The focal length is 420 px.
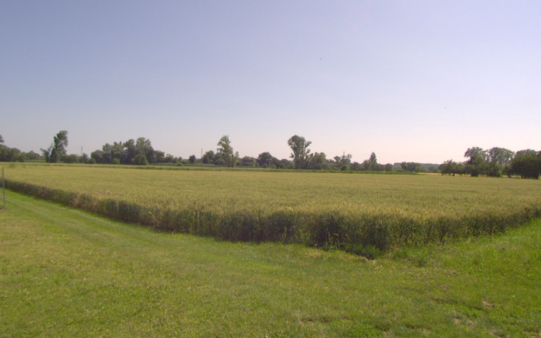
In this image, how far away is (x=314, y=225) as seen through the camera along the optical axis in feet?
30.4

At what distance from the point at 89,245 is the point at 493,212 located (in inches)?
394

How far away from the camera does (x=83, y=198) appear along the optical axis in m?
19.9

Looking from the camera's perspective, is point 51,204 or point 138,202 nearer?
point 138,202

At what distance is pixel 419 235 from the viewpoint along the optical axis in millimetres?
8175

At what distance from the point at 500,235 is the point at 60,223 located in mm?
12973

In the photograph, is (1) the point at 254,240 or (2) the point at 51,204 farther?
(2) the point at 51,204

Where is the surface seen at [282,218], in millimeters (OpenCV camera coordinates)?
(262, 1114, 9836)

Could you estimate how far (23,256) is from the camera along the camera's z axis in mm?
7562

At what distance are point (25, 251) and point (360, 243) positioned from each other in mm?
6699

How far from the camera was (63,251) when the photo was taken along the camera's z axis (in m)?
8.44

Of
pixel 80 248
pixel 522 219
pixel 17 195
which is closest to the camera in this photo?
pixel 80 248

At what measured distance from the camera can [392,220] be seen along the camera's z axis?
7953 mm

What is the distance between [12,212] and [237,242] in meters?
11.4

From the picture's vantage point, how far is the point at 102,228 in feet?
42.2

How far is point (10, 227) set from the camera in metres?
11.7

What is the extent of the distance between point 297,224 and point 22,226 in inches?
335

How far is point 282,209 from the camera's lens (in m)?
9.79

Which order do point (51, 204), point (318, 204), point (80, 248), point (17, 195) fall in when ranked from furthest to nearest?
point (17, 195) → point (51, 204) → point (318, 204) → point (80, 248)

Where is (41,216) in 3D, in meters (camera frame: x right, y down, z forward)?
(-8.61, 1.72, 15.21)

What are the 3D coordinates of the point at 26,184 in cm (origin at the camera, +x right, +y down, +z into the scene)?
(-1686, 105, 2801)

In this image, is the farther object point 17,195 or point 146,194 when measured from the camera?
point 17,195

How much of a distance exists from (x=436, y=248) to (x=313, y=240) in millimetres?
2392
